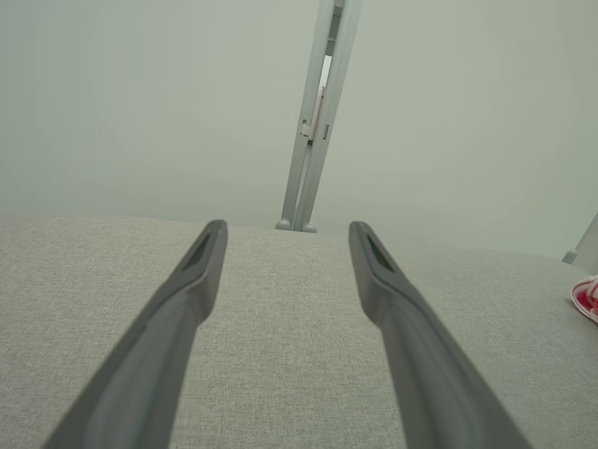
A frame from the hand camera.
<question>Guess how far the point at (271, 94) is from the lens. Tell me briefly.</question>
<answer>About 66.4 cm.</answer>
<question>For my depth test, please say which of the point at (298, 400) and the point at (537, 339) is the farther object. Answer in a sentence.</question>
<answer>The point at (537, 339) is further away.</answer>
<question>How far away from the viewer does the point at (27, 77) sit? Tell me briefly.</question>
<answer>55.4 cm or so.</answer>
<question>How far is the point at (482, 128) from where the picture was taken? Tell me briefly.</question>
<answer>About 78.3 cm.</answer>
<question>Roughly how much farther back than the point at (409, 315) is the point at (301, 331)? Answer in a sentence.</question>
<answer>It's 21.7 cm farther away.</answer>
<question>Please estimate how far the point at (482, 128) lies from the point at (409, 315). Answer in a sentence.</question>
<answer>They're about 87.4 cm apart.</answer>
